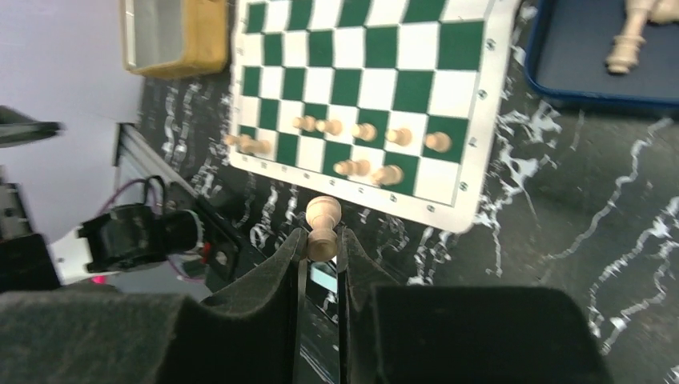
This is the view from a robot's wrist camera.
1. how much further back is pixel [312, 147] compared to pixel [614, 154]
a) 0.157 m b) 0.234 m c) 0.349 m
a
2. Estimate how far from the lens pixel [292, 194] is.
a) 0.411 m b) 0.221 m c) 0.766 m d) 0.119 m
a
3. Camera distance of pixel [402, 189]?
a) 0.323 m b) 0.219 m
a
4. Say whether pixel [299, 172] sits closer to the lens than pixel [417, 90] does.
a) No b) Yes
a
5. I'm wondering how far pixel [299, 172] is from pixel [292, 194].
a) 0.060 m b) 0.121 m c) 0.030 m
c
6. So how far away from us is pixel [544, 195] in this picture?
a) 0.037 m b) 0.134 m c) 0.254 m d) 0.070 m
c
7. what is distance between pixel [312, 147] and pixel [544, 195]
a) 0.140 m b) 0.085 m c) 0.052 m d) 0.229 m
d
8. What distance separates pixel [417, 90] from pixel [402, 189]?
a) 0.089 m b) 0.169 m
a
